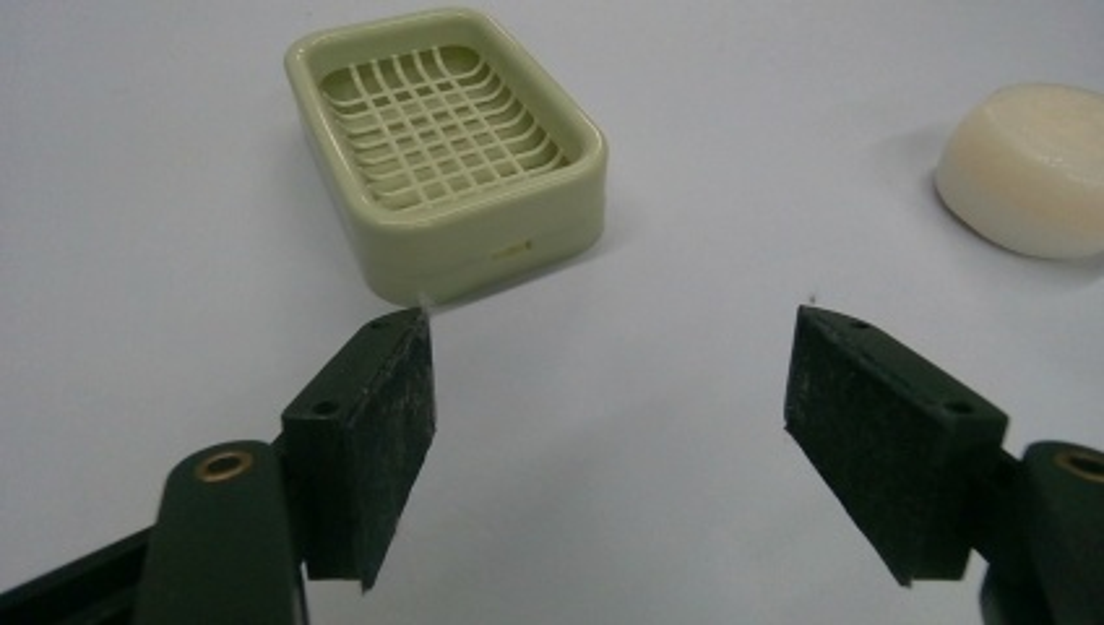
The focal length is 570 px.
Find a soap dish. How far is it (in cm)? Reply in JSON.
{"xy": [443, 144], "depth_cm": 20.2}
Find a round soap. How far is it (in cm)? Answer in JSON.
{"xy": [1035, 162], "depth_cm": 18.5}
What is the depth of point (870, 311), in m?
0.184
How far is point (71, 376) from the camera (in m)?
0.158
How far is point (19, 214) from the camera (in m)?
0.197
